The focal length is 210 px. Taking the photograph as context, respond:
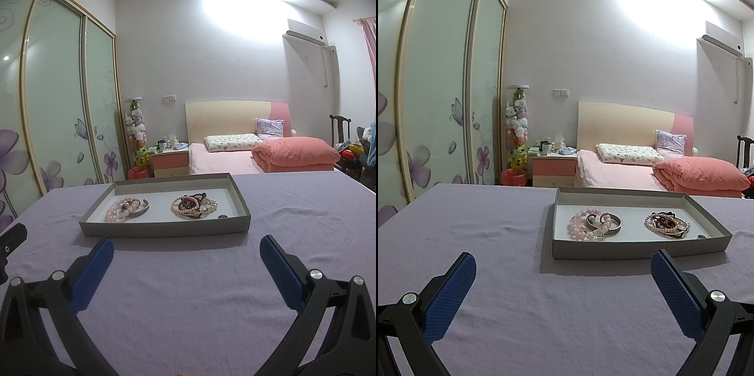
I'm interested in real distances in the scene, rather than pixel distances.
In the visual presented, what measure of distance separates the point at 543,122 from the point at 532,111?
0.585ft

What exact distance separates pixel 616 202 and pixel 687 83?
2540 millimetres

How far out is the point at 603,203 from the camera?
466mm

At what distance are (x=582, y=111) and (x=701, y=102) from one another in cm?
159.8

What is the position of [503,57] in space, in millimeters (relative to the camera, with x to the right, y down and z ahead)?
(-701, -1472, 1970)

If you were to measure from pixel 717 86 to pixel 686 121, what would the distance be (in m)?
0.840

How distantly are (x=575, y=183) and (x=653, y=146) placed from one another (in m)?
1.073

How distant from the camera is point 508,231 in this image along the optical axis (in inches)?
13.78

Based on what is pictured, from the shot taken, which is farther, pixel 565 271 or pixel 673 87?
pixel 673 87

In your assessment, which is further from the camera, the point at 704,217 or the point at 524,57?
the point at 524,57

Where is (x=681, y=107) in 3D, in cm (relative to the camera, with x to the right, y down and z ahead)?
(143.7, -101.1, 219.8)

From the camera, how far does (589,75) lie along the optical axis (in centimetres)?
209.1

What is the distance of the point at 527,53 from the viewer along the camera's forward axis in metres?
1.974

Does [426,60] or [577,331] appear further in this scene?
[426,60]

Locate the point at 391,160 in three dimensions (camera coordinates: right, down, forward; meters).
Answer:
(-0.703, -0.115, 0.627)

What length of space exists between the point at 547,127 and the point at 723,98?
2481 millimetres

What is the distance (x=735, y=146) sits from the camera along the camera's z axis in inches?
92.84

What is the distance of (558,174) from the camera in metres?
2.120

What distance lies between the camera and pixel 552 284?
0.246m

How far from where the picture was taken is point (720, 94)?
6.958 feet

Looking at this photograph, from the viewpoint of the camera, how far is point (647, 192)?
1.554ft

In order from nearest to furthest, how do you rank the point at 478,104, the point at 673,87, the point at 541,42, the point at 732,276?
the point at 732,276, the point at 478,104, the point at 541,42, the point at 673,87

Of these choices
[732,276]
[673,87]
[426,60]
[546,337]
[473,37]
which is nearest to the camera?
[546,337]
